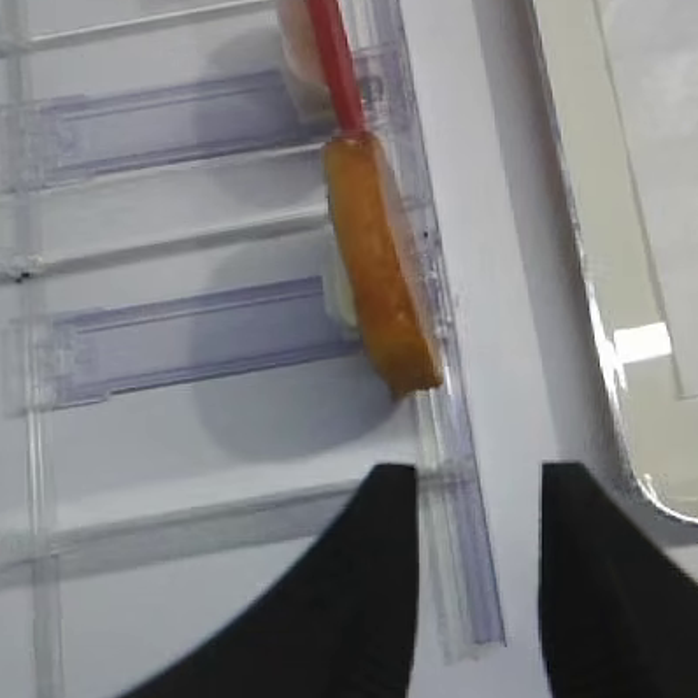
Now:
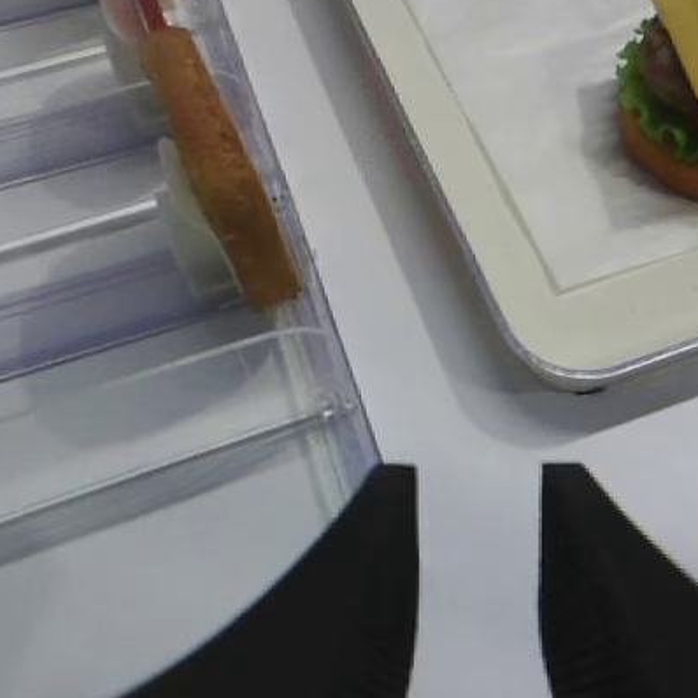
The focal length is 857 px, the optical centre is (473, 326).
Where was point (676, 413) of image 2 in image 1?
out of view
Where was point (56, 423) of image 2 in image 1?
[217, 437]
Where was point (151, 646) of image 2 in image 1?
hidden
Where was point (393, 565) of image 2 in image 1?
on the gripper
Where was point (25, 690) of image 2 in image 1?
hidden
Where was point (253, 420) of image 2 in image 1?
hidden
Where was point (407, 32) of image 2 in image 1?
[589, 33]
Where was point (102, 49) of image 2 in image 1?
[270, 0]
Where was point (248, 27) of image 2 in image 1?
out of view
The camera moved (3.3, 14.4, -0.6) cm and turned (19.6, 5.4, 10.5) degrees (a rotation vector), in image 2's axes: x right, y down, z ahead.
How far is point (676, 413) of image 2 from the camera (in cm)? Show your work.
Same point in image 1: out of view, so can't triangulate
Depth ≈ 30.6 cm
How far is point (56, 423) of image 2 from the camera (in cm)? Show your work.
Same point in image 1: (217, 437)
Lens distortion: small
Without the rotation = (217, 437) rotated by (-19.6, -5.4, -10.5) degrees = (146, 835)
Disparity in y = 835 - 423 = 412 px
Pixels from centre = 835 - 326 = 509 px
Depth = (focal length * move down - pixels from centre * move ahead) / disparity = (857 * 14.4 - 509 * (-0.6)) / 412 = (12340.8 - (-305.4)) / 412 = 12646.2 / 412 = 30.7 cm
